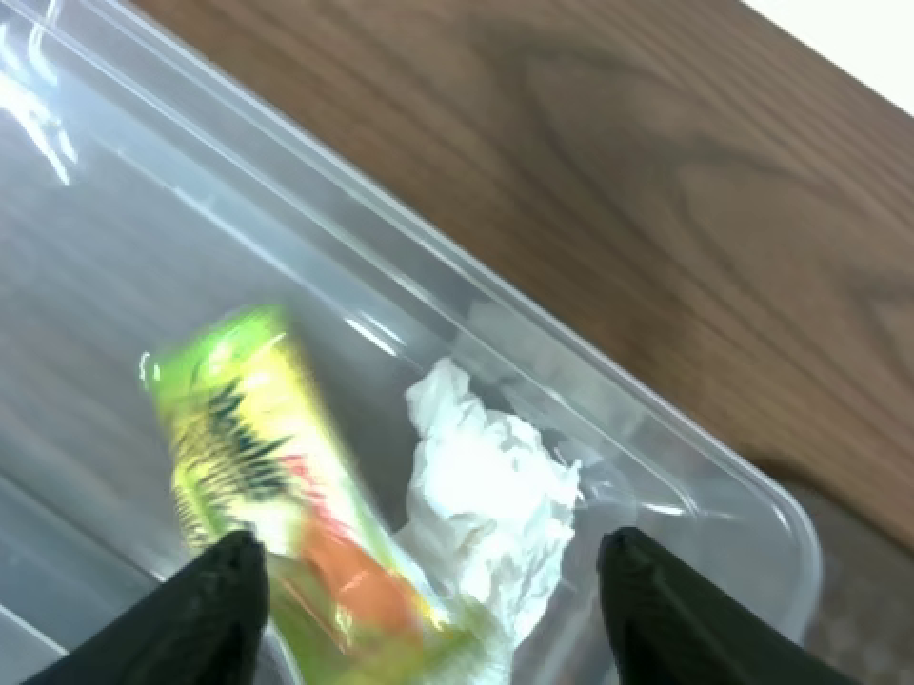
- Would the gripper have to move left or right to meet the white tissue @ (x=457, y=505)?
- Right
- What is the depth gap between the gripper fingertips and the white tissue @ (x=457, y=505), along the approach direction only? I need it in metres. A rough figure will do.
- Roughly 0.08 m
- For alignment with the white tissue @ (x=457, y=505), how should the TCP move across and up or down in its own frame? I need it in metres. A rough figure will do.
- 0.01 m right and 0.06 m down
